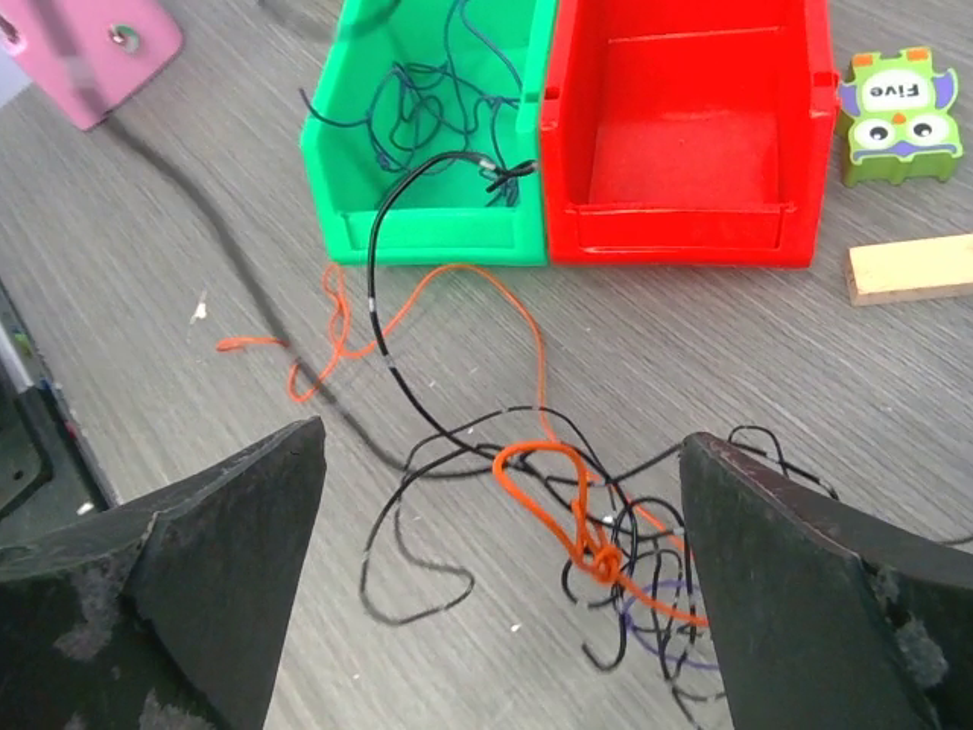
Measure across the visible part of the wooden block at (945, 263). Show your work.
Actual size ~ 2.7 cm
Edge pixels: (942, 237), (949, 296)
Size in pixels = sqrt((949 - 942)**2 + (296 - 237)**2) = 59 px
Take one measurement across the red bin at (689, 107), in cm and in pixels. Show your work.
Actual size ~ 12.0 cm
Edge pixels: (540, 133), (832, 133)
Size in pixels = 832 - 540 = 292 px
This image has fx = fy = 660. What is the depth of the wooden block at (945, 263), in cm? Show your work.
Depth = focal length * actual size / size in pixels = 660 * 2.7 / 59 = 30.2 cm
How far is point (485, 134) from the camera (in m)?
0.397
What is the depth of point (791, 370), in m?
0.304
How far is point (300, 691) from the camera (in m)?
0.304
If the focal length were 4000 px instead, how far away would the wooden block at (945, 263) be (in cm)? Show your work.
Depth = focal length * actual size / size in pixels = 4000 * 2.7 / 59 = 183.1 cm
